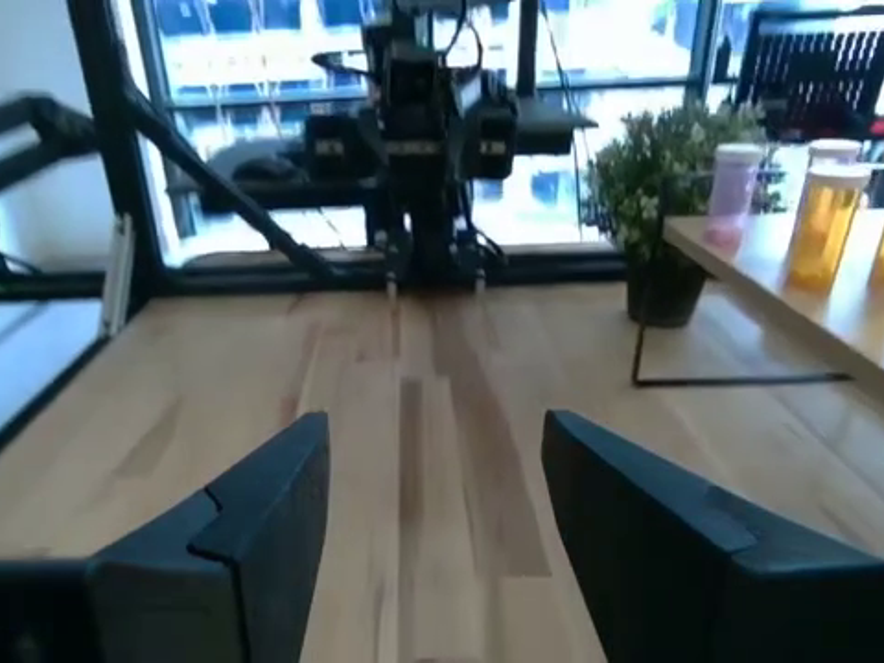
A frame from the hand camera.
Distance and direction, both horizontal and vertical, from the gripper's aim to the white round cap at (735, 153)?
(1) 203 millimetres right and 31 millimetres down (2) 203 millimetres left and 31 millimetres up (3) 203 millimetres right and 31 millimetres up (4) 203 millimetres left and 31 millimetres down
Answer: (3) 203 millimetres right and 31 millimetres up
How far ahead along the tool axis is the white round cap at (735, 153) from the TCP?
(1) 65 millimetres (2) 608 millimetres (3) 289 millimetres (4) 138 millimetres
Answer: (3) 289 millimetres
